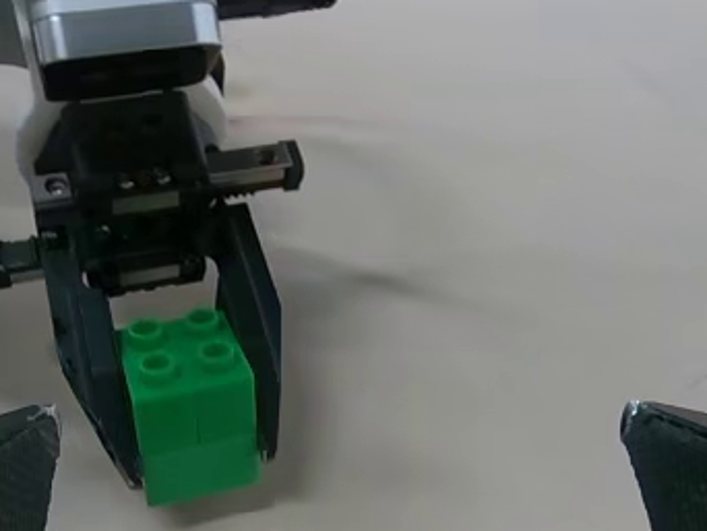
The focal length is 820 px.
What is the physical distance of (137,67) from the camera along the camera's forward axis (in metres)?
0.20

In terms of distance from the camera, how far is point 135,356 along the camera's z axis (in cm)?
20.0

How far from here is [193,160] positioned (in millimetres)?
231

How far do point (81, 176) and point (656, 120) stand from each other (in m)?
0.28

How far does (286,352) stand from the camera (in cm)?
26.4

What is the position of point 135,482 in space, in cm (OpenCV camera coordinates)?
(-5.4, 5.4, 19.5)

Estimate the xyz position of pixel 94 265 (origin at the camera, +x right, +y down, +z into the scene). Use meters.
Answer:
(-0.072, 0.000, 0.223)

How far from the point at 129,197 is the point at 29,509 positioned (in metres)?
0.15

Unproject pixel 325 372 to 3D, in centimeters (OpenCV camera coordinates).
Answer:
(-0.9, 3.4, 25.6)

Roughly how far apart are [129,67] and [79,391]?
0.08 metres

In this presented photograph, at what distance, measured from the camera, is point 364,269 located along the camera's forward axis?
0.979 ft

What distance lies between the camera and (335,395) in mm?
248

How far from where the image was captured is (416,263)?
30.2 centimetres

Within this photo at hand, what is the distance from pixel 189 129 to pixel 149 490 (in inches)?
4.00

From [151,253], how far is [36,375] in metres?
0.06

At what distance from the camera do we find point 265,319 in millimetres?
214

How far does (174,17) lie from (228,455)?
10.7cm

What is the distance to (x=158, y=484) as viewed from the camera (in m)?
0.20
